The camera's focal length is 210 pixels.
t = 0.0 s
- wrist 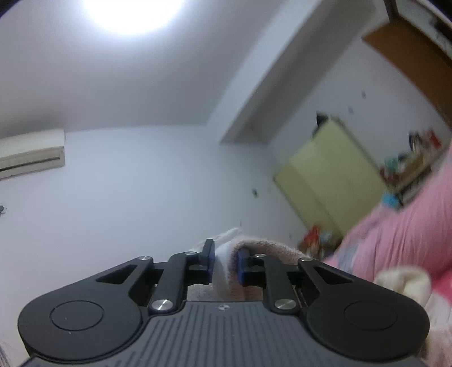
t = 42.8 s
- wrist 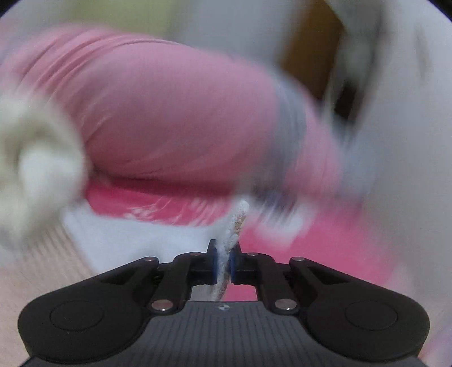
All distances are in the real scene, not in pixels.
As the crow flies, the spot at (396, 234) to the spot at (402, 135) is 64 centimeters.
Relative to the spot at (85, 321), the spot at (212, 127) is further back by 28 centimeters.
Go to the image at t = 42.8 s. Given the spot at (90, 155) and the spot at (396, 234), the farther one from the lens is the spot at (396, 234).
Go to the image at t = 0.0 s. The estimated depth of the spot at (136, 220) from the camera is 155 centimeters.
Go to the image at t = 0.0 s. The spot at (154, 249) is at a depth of 147 centimeters.
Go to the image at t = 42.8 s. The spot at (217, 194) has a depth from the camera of 46 centimeters.
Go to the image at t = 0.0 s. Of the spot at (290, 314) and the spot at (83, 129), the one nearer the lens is the spot at (290, 314).
